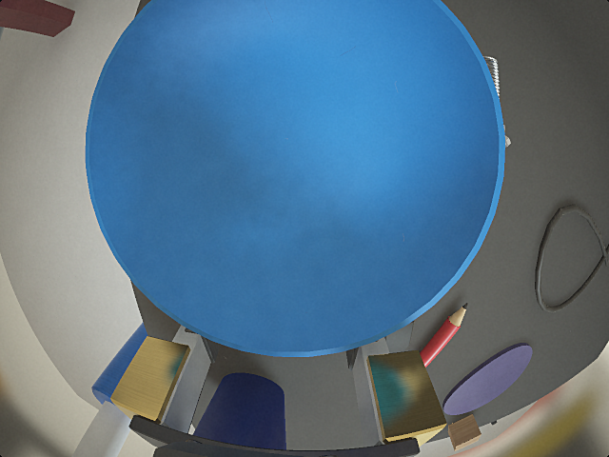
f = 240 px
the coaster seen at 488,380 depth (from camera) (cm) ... 13
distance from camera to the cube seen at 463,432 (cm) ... 14
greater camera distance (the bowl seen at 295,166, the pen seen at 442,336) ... pen
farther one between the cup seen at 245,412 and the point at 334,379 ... point at 334,379
